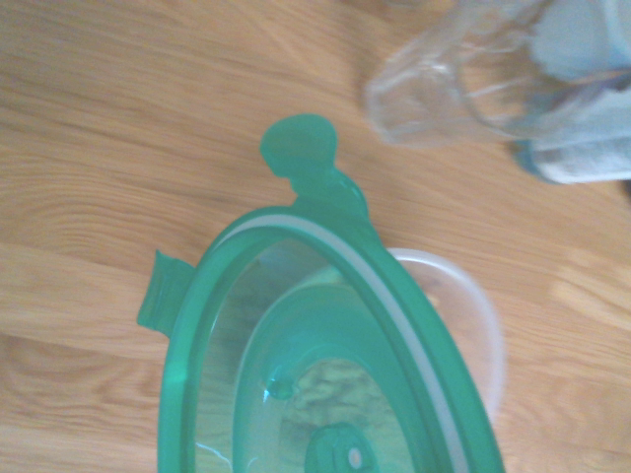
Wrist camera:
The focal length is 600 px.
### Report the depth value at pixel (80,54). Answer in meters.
0.363 meters.

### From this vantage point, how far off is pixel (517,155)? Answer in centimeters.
43.9 centimeters.

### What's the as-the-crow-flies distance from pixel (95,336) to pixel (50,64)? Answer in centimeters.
16.6 centimeters.

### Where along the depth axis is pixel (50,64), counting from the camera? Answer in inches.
14.1 inches.

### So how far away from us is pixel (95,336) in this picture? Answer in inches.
14.7 inches.

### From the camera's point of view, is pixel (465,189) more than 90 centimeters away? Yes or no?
No.

